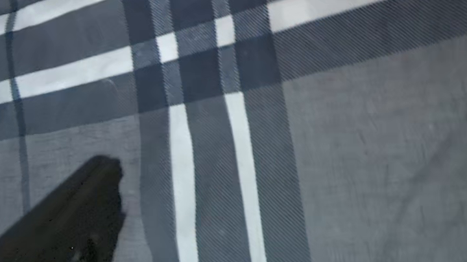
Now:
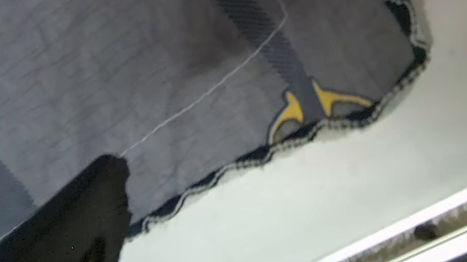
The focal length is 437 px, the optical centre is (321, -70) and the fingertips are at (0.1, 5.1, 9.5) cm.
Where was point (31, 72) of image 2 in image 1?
[365, 194]
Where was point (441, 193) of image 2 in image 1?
out of view
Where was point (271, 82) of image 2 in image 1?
out of view
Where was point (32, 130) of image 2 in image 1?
[343, 234]
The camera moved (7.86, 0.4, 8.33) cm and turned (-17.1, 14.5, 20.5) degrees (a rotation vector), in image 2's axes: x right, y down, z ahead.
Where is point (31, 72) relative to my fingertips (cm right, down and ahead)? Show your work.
Same point in image 1: (365, 194)
Lens distortion: small
With the camera's turn undone = (365, 194) rotated by (17.1, -14.5, -20.5) degrees = (314, 30)
Parallax in x = 314 - 31 = 283 px
Pixels from centre = 314 - 321 = -7 px
Depth = (focal length · move right - pixels from centre · move ahead) / parallax = (437 · 7.86 - (-7) · 8.33) / 283 = (3434.82 - (-58.31)) / 283 = 3493.13 / 283 = 12.3 cm
Right of the camera ≈ -8.2 cm
Down from the camera ≈ 3.7 cm
Offset = (right, down, depth) - fingertips = (-8.2, 3.7, 12.3) - (0.1, 5.1, 9.5) = (-8.3, -1.4, 2.8) cm
Between the fingers? no
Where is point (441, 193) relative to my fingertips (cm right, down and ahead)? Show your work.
Same point in image 1: out of view, so can't triangulate
Depth ≈ 12.0 cm
Right of the camera ≈ 3.3 cm
Down from the camera ≈ 6.8 cm
Offset = (right, down, depth) - fingertips = (3.3, 6.8, 12.0) - (0.1, 5.1, 9.5) = (3.2, 1.7, 2.5) cm
Between the fingers? no
